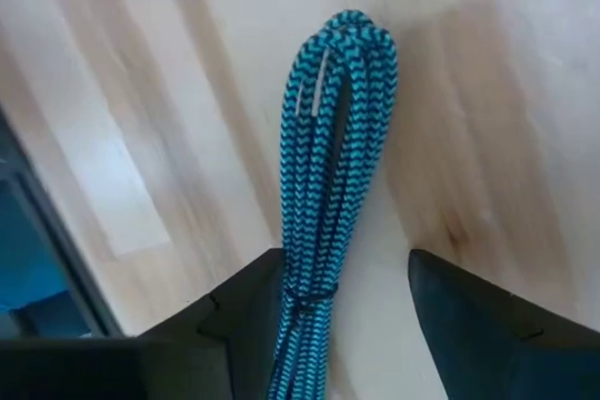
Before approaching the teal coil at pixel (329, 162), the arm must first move 6 mm left and 31 mm up.
